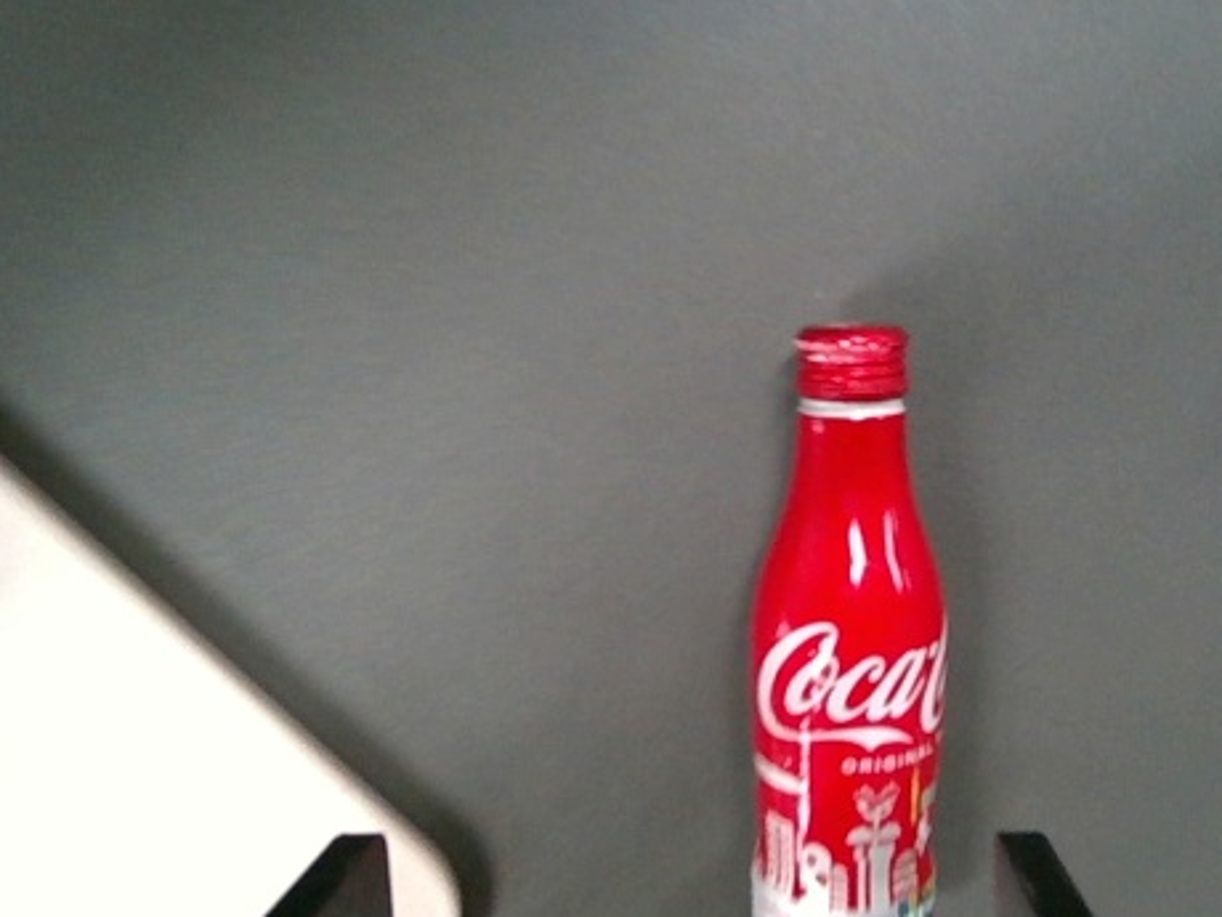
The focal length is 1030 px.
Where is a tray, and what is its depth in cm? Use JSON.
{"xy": [99, 713], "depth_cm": 30.0}
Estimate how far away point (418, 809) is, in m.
0.31
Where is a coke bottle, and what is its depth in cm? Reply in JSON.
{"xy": [846, 713], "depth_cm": 25.0}
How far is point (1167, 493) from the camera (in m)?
0.29
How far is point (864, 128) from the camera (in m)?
0.27
